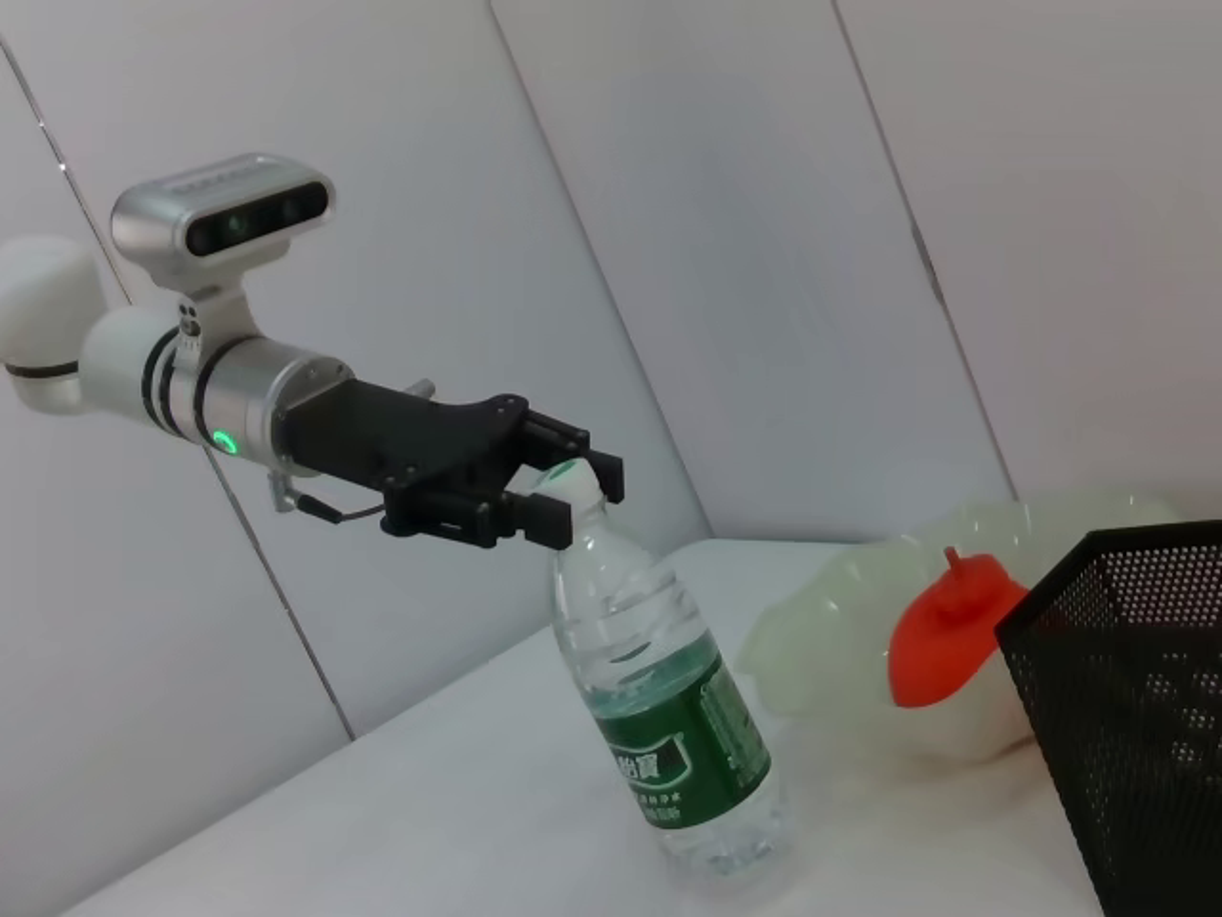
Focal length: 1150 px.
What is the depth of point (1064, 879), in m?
0.414
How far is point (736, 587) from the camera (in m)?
0.878
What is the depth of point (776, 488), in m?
0.933
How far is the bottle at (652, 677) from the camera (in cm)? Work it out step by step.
True span ~ 18.1 cm
Edge pixels: (550, 473), (746, 864)
Apparent span = sqrt((746 - 550)**2 + (864 - 473)**2) = 437 px
Depth = focal length * true span / apparent span = 1150 * 18.1 / 437 = 47.6 cm
